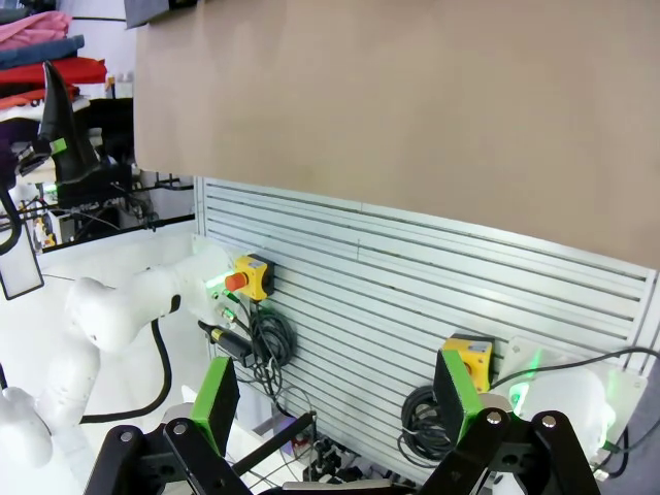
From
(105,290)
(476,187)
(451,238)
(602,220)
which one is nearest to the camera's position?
(602,220)

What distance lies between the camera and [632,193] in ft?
0.89

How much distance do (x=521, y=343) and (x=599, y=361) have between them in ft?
0.43

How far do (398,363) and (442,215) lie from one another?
0.36 metres

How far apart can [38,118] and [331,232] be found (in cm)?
146.8

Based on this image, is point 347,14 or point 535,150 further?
point 347,14

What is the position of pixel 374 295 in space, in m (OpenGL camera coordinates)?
(0.083, -0.072, -0.671)

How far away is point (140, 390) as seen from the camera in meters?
1.40

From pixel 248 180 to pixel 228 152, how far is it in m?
0.07

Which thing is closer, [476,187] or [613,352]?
[476,187]

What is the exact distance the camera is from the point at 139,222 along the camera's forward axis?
114.60 inches

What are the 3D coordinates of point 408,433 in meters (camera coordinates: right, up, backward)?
(0.152, -0.338, -0.646)

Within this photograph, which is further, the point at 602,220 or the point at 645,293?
the point at 645,293

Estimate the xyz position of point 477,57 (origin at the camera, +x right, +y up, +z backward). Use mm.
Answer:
(157, 209, -335)

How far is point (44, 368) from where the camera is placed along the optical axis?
2.743 feet

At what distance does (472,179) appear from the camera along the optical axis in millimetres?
378

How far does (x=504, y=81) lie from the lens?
326 mm

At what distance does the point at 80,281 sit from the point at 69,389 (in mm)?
236

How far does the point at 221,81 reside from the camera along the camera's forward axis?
1.923 ft

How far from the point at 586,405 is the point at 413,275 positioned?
0.35 meters

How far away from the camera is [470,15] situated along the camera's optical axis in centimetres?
32.3

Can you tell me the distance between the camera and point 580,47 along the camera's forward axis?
265 millimetres

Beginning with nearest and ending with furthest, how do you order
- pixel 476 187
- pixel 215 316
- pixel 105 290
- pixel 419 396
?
1. pixel 476 187
2. pixel 419 396
3. pixel 105 290
4. pixel 215 316
